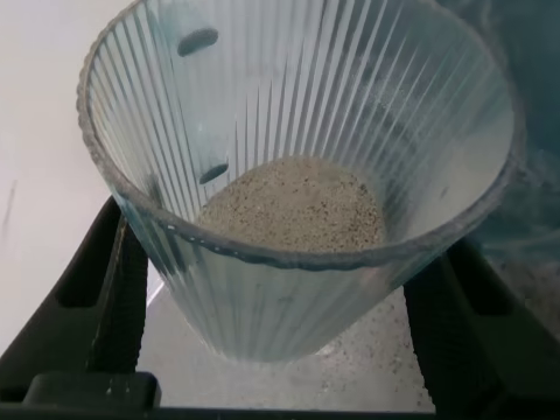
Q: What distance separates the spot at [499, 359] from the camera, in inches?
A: 2.9 inches.
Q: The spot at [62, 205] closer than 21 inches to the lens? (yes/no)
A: Yes.
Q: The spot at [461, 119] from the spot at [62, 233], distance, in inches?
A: 14.7 inches.
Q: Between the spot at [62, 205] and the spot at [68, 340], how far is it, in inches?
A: 12.3 inches.
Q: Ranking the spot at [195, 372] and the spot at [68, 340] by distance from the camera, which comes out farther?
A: The spot at [195, 372].
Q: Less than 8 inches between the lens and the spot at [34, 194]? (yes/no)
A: No.
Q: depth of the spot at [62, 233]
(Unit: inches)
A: 14.1 inches.
